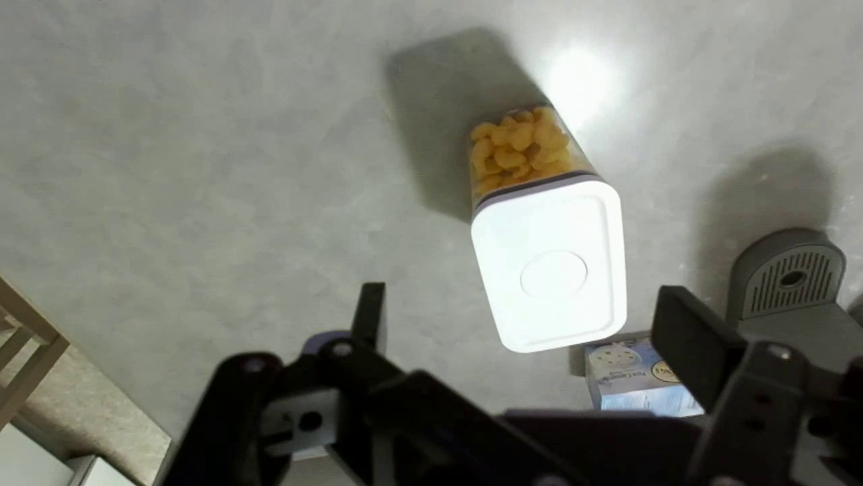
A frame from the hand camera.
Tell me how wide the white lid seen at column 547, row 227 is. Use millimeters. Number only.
107

